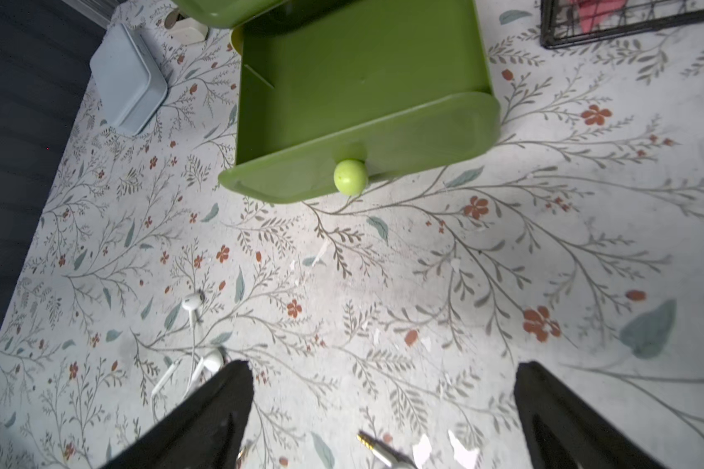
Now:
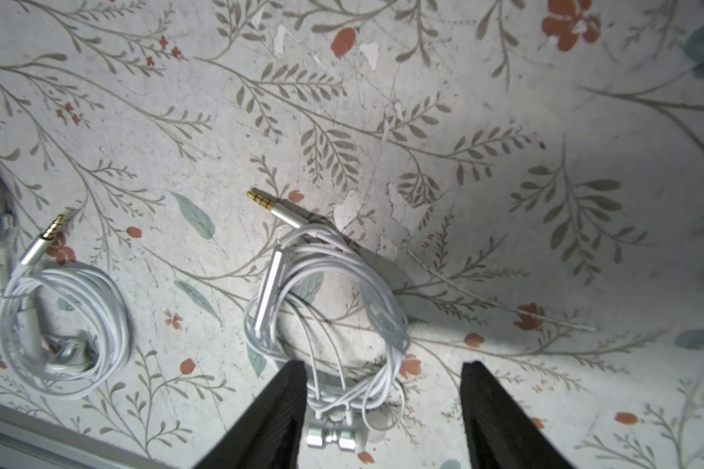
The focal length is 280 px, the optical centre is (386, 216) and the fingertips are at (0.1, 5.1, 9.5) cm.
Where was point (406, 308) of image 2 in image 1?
out of view
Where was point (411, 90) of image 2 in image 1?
[453, 365]
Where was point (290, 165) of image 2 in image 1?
[383, 414]
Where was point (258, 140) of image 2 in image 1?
[364, 396]
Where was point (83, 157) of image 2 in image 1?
[263, 405]
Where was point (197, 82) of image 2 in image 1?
[331, 360]
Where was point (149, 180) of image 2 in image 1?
[298, 421]
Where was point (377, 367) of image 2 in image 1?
out of view
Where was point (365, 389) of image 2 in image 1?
out of view
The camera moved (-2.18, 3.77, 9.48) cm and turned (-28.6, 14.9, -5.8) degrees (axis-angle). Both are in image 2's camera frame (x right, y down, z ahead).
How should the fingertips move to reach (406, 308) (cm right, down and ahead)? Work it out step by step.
Same point in image 1: out of view, so can't triangulate
Estimated depth ~ 12.4 cm
Right of the camera ~ 0.9 cm
Down from the camera ~ 3.8 cm
From the fingertips = (right, down, depth) - fingertips = (0.9, 3.8, 12.4) - (0.1, 5.1, 9.5) = (0.8, -1.3, 2.9) cm
Between the fingers? no
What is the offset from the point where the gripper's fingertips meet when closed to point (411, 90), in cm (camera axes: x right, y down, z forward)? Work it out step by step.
Same point in image 1: (453, 365)
Lens distortion: small, but non-square pixels can throw off triangulation
Estimated depth ~ 10.7 cm
Right of the camera ~ 1.0 cm
Down from the camera ~ -4.5 cm
From the fingertips = (right, down, depth) - fingertips = (1.0, -4.5, 10.7) - (0.1, 5.1, 9.5) = (0.9, -9.6, 1.2) cm
Between the fingers? no
